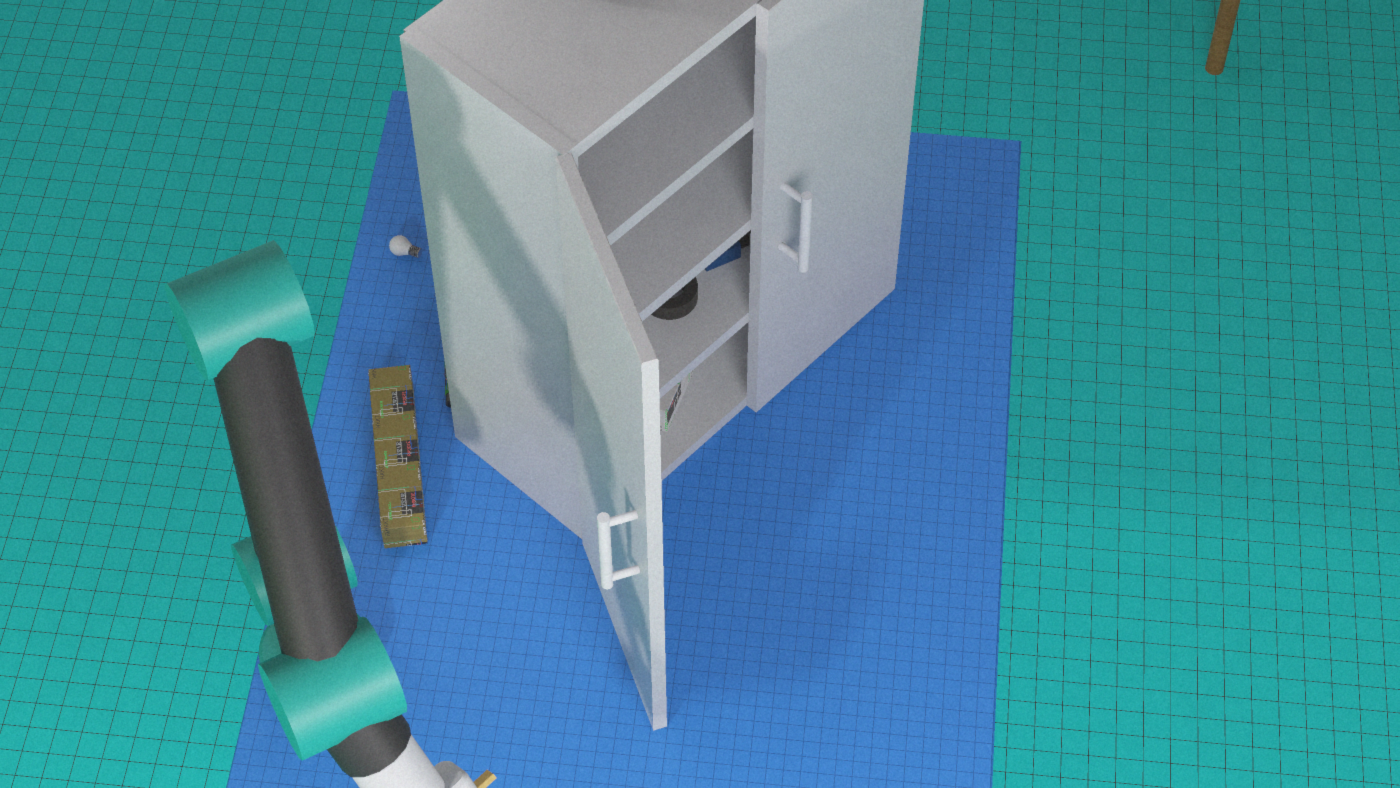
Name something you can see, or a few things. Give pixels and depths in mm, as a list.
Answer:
- bulb [404,247]: 2804 mm

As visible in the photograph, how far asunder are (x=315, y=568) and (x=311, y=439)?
103mm

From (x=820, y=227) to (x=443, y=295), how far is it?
38.5cm

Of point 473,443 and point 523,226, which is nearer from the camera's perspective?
point 523,226

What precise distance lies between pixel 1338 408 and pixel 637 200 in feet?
5.200

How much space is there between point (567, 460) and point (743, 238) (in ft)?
1.004

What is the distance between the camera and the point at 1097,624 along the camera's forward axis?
3.329 meters

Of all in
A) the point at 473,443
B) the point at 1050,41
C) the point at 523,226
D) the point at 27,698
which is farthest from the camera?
the point at 1050,41

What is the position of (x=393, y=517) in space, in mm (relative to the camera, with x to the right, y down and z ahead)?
(-311, 125, 2576)

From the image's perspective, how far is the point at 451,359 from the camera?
2.553m

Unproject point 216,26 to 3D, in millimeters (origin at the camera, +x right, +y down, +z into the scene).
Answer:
(-752, -572, 3952)

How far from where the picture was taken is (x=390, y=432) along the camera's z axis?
2.637 m

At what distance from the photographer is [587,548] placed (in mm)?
2572

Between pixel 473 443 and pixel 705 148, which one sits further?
pixel 473 443

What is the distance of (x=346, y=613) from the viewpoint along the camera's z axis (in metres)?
1.995

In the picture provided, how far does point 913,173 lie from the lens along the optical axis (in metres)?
2.889

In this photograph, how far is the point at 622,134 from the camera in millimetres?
2315

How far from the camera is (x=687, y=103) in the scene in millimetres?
2337
